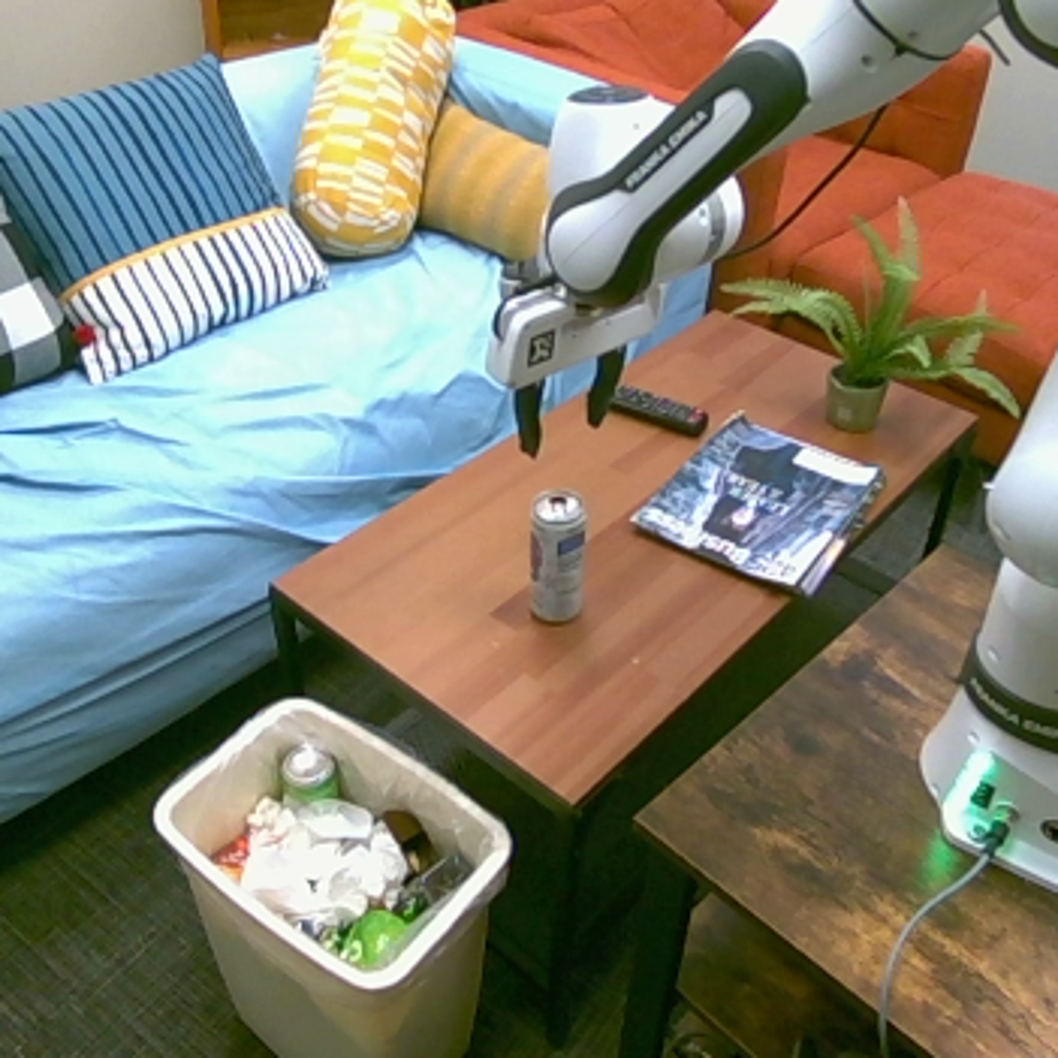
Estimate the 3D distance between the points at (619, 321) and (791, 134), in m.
0.346
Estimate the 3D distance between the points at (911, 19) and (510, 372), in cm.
44.7
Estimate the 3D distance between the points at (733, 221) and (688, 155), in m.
0.150
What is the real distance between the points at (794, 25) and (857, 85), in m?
0.057
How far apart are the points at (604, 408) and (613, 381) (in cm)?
3.0
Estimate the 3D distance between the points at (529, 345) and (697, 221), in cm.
19.6
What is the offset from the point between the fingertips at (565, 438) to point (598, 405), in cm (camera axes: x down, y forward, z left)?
-3.3, 0.6, -3.3
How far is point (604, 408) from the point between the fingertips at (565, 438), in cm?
4.9
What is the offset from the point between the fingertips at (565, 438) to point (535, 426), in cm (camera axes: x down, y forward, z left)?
-1.1, -6.0, 3.1
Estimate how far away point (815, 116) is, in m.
0.793
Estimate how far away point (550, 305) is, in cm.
105.2
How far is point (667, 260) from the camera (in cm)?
91.8
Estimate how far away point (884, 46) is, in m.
0.758
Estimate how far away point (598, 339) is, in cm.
111.8
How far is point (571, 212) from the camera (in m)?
0.901
